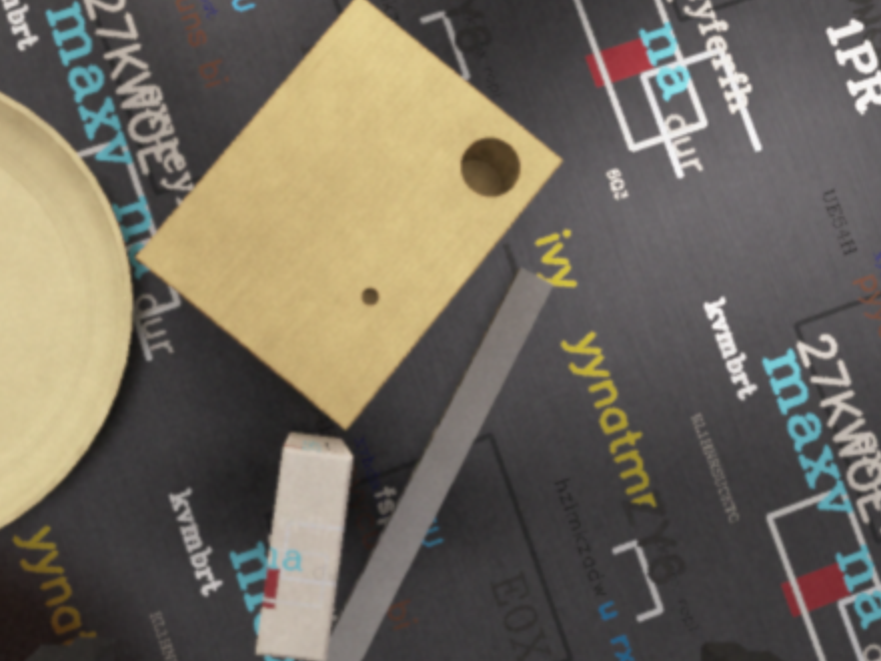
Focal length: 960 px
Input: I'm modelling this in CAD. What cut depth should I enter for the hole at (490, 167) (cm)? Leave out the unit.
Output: 2.4
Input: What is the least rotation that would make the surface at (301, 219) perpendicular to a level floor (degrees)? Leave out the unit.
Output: 90
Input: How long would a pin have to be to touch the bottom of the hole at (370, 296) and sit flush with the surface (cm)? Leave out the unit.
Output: 0.8
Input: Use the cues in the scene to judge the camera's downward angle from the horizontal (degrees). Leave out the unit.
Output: 81
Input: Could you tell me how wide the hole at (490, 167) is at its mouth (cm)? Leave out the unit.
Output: 1.5
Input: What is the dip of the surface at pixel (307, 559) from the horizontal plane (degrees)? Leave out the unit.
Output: 0
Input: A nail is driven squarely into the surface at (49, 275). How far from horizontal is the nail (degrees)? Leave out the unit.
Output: 90
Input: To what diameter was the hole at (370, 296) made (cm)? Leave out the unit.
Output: 0.4
